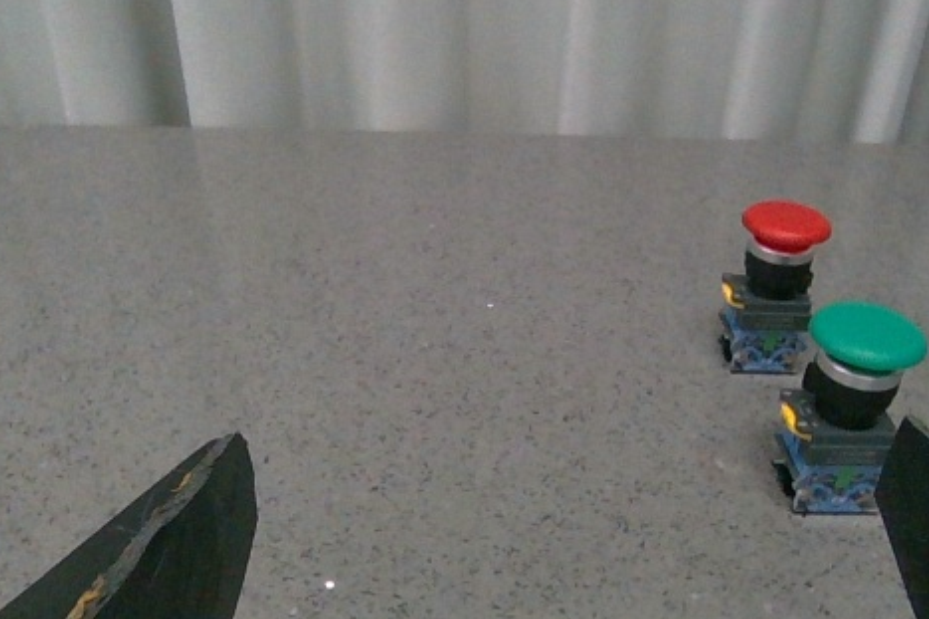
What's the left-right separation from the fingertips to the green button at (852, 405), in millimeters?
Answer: Roughly 117mm right.
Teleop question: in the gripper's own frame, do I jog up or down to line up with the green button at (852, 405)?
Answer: Move the gripper down.
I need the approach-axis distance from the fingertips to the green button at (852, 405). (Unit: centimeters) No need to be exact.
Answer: Still 14cm.
